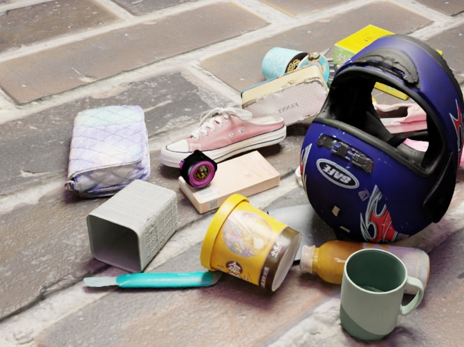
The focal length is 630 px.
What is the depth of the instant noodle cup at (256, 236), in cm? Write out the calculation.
Endpoints: (209, 225), (291, 266)
True size ~ 13.5 cm
Apparent size = sqrt((291 - 209)**2 + (266 - 225)**2) = 92 px
Depth = focal length * true size / apparent size = 630 * 13.5 / 92 = 92.4 cm
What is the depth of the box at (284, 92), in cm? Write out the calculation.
Endpoints: (242, 108), (323, 78)
True size ~ 17.0 cm
Apparent size = sqrt((323 - 242)**2 + (108 - 78)**2) = 86 px
Depth = focal length * true size / apparent size = 630 * 17.0 / 86 = 124.5 cm
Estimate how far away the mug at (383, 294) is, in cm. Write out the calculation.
Endpoints: (374, 248), (374, 340)
True size ~ 12.7 cm
Apparent size = 340 - 248 = 92 px
Depth = focal length * true size / apparent size = 630 * 12.7 / 92 = 87.0 cm
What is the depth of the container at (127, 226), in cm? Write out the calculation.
Endpoints: (135, 179), (135, 273)
True size ~ 14.3 cm
Apparent size = 273 - 179 = 94 px
Depth = focal length * true size / apparent size = 630 * 14.3 / 94 = 95.8 cm
